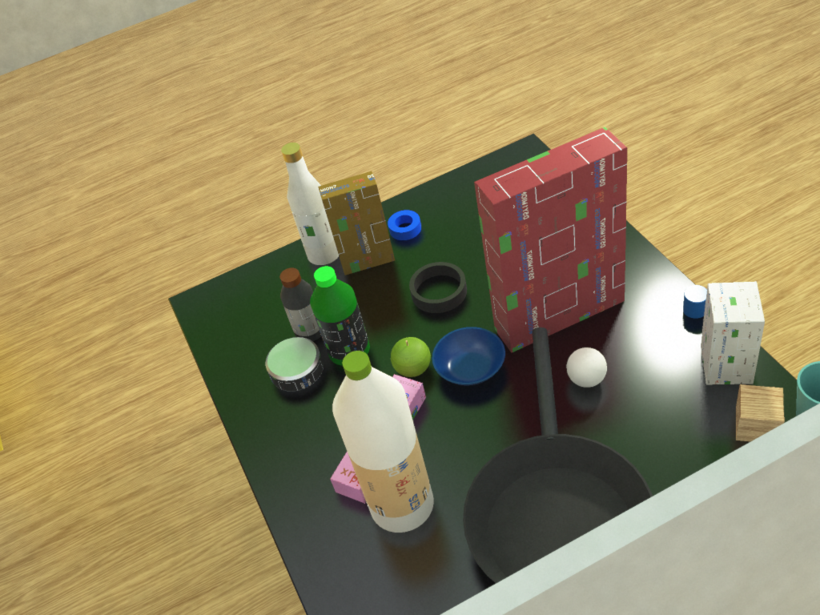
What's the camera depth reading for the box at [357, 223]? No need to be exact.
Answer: 5 feet
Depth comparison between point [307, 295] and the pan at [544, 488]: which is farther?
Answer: Point [307, 295]
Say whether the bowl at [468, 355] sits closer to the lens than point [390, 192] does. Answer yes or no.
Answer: Yes
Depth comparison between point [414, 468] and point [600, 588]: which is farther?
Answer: Point [414, 468]
